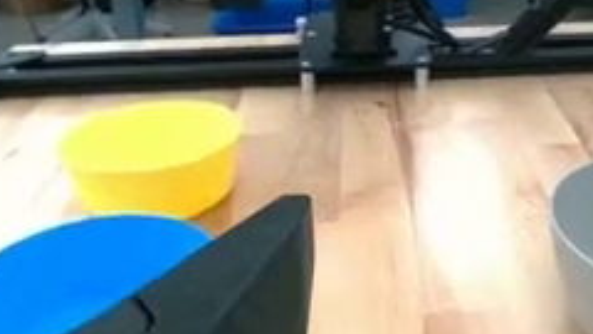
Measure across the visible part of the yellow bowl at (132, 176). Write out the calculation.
Actual size ≈ 12.1 cm
Opposite edges: (63, 159), (235, 159)
Apparent size = 235 − 63 = 172 px
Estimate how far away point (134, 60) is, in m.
0.810
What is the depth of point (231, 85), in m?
0.774
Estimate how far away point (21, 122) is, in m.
0.697
